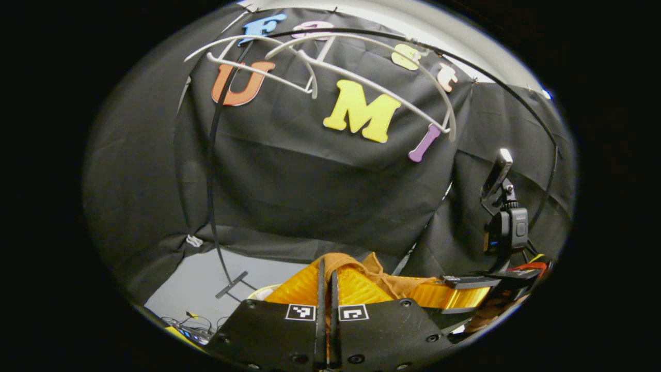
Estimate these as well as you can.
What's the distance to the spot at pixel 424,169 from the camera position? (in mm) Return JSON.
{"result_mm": 760}
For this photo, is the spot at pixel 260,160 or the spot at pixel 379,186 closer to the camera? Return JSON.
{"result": "spot at pixel 260,160"}
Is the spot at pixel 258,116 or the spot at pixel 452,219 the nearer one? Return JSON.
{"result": "spot at pixel 258,116"}
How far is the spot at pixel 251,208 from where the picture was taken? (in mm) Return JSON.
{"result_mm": 738}
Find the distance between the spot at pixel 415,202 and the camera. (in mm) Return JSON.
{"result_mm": 834}
